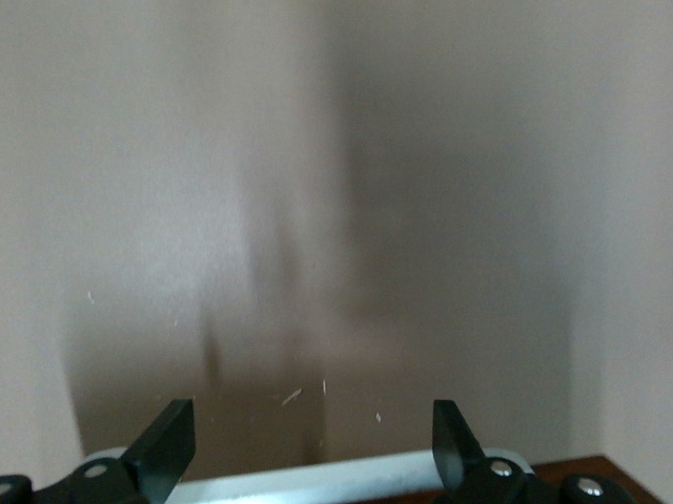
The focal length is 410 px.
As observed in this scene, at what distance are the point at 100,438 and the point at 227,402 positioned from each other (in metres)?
0.090

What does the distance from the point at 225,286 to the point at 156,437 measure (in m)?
0.156

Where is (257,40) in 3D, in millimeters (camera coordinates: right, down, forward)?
(-52, -135, 253)

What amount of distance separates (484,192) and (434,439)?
0.188m

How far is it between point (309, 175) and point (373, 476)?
17.8 cm

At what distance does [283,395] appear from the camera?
288 mm

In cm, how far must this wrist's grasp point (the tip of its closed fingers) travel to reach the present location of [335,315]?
12.2

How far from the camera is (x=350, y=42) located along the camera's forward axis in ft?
0.849

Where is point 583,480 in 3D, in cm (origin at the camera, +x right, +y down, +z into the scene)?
(5.8, 5.3, 9.6)

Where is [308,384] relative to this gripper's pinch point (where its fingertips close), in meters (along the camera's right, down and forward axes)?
(-0.012, 0.029, 0.125)

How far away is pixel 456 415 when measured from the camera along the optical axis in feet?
0.440

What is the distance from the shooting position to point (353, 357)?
290mm

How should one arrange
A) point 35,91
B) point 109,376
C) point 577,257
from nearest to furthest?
1. point 35,91
2. point 109,376
3. point 577,257

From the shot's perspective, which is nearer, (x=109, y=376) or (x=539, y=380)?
(x=109, y=376)

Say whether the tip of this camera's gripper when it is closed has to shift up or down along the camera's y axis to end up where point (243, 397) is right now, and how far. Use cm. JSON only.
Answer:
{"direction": "down", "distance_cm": 3.7}

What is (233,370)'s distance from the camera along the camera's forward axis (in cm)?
28.2

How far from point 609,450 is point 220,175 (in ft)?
1.194

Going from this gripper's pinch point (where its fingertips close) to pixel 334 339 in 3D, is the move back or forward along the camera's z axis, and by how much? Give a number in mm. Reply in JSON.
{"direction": "forward", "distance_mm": 122}

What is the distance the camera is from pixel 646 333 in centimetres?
31.1

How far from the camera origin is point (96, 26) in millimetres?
242

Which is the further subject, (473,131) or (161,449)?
(473,131)

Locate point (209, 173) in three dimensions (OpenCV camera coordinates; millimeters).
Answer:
(-84, -53, 262)

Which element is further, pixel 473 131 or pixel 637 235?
pixel 637 235

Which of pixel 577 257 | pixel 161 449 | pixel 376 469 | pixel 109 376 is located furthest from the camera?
pixel 577 257

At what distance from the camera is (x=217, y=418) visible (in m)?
0.285

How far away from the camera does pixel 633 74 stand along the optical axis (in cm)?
28.1

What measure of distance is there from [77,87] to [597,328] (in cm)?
39.4
